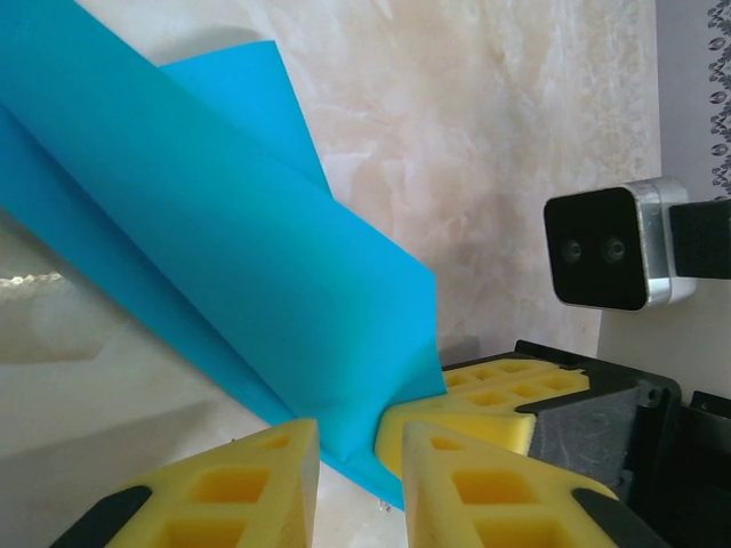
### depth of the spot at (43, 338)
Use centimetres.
Roughly 7.8 cm from the viewpoint.

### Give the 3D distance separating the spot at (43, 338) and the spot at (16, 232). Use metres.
~0.019 m

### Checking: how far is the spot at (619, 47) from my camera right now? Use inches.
About 14.3 in from the camera.

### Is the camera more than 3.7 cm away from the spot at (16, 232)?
yes

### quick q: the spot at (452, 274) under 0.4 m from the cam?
yes

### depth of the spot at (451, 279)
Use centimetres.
About 17.5 cm.

